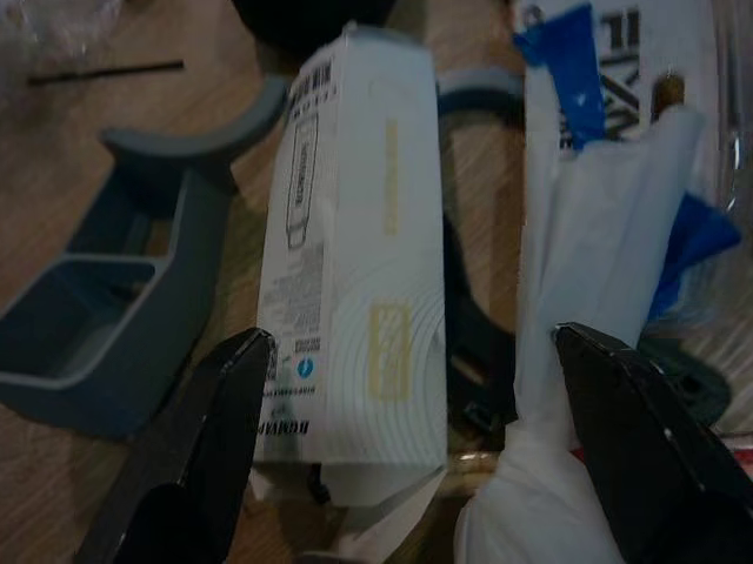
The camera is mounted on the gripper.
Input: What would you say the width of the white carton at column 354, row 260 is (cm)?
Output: Just about 5.2cm.
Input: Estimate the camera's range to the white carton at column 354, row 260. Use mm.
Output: Depth: 122mm.
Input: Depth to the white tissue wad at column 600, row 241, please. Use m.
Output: Maybe 0.111m.
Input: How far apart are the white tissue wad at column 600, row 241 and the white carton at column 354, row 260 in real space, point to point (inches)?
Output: Close to 2.3in.
